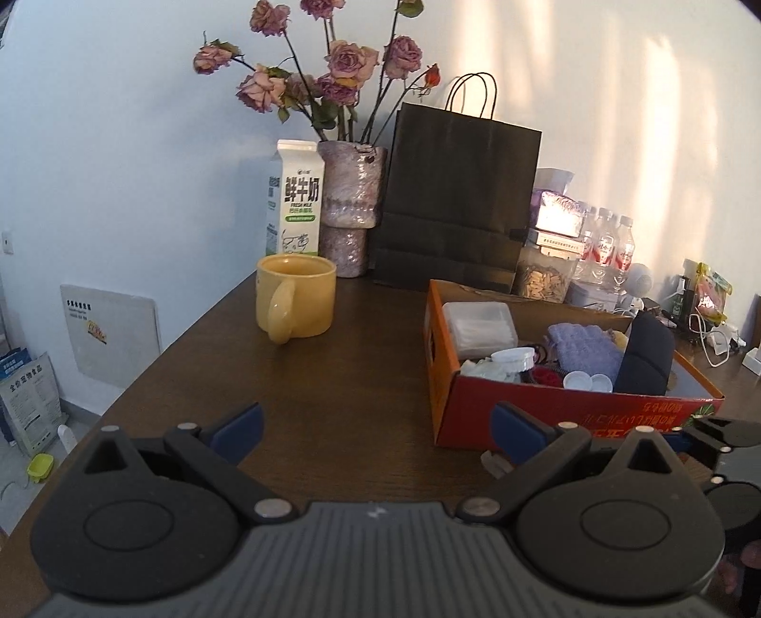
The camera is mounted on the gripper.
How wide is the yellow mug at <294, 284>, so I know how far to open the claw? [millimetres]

91 mm or so.

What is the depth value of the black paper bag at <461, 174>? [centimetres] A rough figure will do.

56 cm, roughly.

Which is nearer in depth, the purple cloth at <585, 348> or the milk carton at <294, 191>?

Going with the purple cloth.

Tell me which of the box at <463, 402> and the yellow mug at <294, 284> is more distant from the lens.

The more distant is the yellow mug.

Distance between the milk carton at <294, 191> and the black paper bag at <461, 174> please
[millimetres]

Looks like 279 mm.

